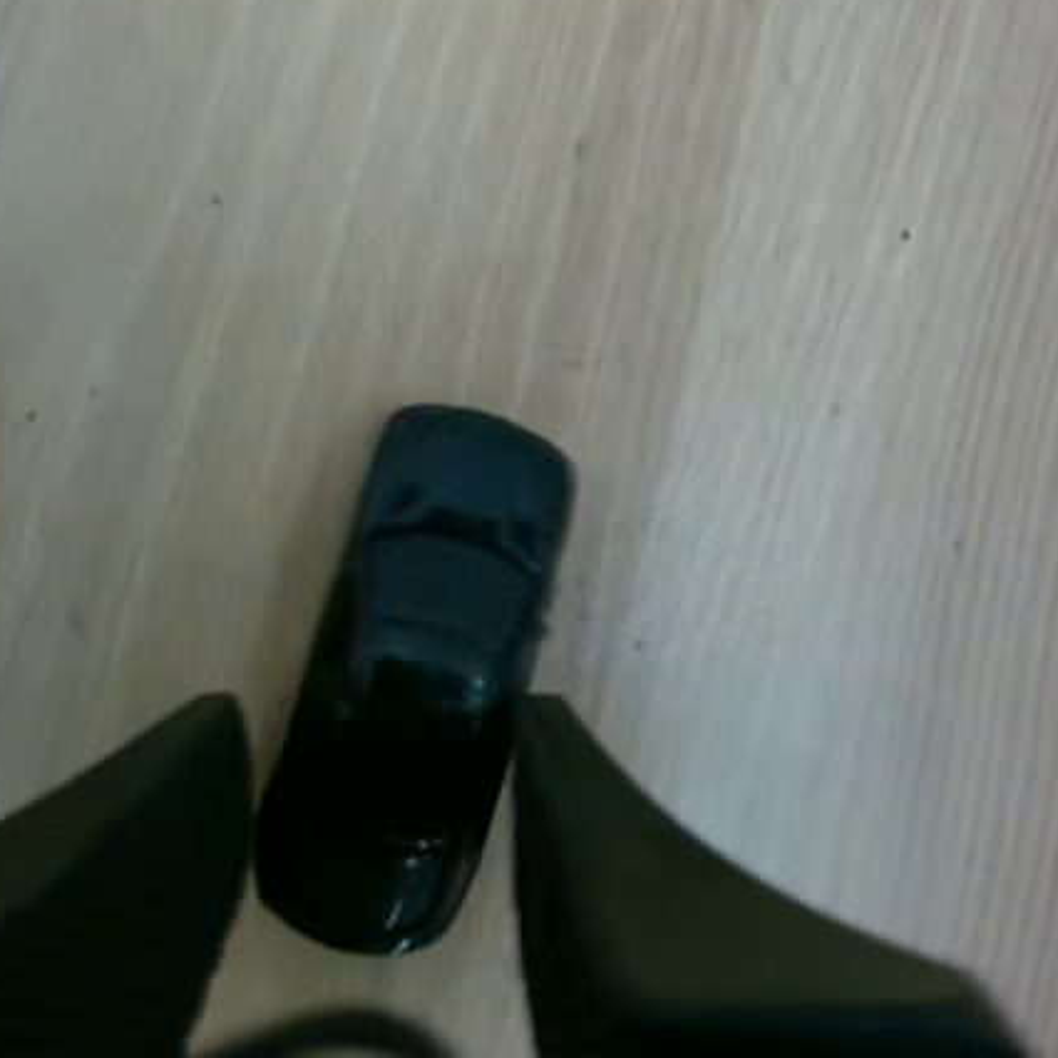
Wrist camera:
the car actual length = 6.8 centimetres.
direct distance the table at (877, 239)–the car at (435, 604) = 9.0 centimetres.
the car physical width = 2.6 centimetres.
